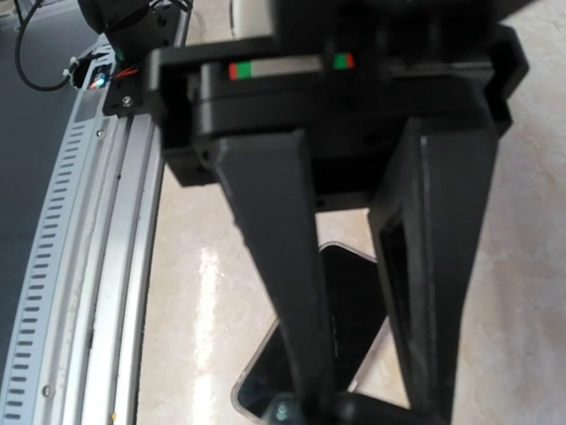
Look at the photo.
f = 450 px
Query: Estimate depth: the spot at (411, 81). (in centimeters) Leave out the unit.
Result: 10.2
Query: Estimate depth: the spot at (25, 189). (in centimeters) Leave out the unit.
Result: 45.8
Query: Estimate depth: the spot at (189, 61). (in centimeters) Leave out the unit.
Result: 10.5
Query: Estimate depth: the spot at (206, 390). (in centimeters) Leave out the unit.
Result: 32.5
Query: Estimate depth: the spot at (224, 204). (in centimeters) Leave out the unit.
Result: 40.6
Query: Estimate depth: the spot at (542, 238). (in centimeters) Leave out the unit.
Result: 33.9
